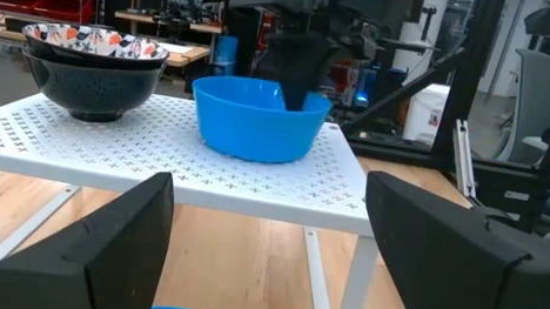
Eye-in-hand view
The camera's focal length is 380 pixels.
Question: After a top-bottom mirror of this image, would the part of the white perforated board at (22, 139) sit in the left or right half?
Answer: left

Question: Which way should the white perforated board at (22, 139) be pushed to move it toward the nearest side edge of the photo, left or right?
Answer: left

